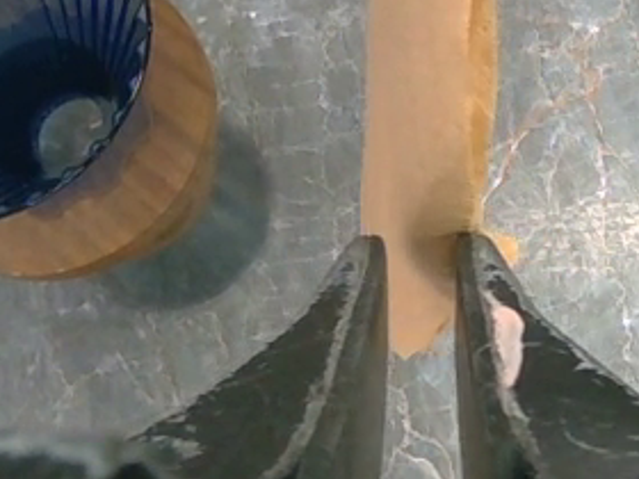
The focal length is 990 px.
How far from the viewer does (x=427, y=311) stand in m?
0.157

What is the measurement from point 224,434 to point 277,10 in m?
0.393

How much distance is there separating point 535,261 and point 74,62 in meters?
0.207

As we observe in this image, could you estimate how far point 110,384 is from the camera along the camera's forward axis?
43.2cm

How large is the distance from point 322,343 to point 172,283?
33.9 centimetres

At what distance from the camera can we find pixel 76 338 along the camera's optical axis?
437 mm

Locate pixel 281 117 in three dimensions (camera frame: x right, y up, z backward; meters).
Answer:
(-0.016, 0.055, -0.444)

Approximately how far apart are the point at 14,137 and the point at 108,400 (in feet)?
0.480

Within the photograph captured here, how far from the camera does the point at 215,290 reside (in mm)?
433

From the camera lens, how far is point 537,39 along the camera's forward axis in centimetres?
43.5

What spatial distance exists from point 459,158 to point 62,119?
216mm

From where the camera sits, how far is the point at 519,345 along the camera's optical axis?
9.9cm

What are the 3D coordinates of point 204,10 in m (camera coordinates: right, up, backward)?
(-0.053, 0.107, -0.460)

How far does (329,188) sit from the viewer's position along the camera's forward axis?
1.427 feet

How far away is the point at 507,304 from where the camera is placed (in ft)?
0.370

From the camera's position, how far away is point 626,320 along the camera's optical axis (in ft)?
1.332

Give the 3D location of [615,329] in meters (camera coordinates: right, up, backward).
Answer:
(0.123, -0.037, -0.406)
